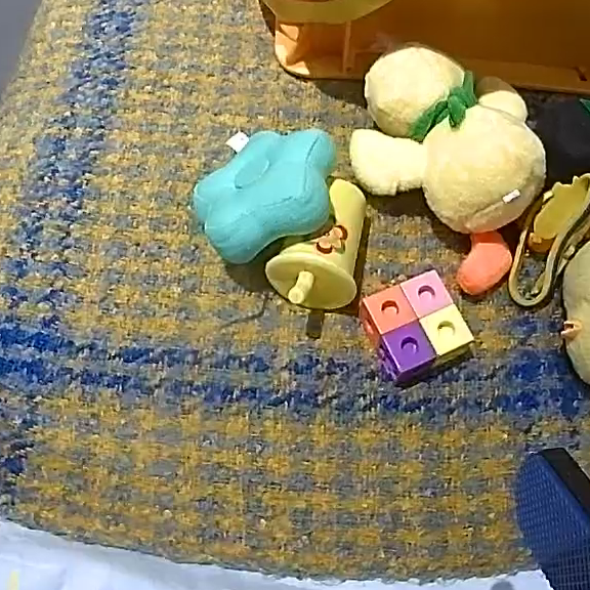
Hooking the yellow plush duck and towing it leftward across the picture would take it which way, away from the centre or toward the centre?
Toward the centre

Cutting the photo along a vertical line between the coloured cube seen at (413, 335) and the teal flower seen at (264, 196), which half, left or right, would the coloured cube seen at (413, 335) end up in?
Right

If the arm must grab whichever item is horizontally nearer the left edge of the image, which does it take, the yellow plush duck or the yellow bell?
The yellow bell

Reading this photo right to left, which comes first, the teal flower seen at (264, 196) or the coloured cube seen at (413, 335)?
The coloured cube

